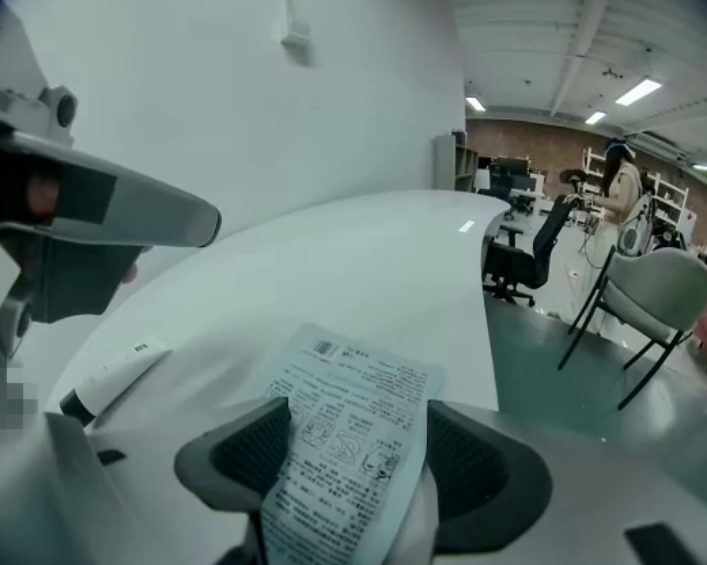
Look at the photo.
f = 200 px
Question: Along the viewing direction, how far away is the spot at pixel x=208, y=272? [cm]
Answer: The spot at pixel x=208, y=272 sits about 31.8 cm away.

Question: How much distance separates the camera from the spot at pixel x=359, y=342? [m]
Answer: About 0.155 m from the camera.

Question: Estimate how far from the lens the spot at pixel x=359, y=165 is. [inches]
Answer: 31.4 in from the camera.

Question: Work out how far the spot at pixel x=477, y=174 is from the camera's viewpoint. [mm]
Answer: About 1670 mm from the camera.

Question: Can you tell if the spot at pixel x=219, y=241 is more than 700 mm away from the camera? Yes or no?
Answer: no

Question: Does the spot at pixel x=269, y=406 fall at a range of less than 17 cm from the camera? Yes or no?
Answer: yes

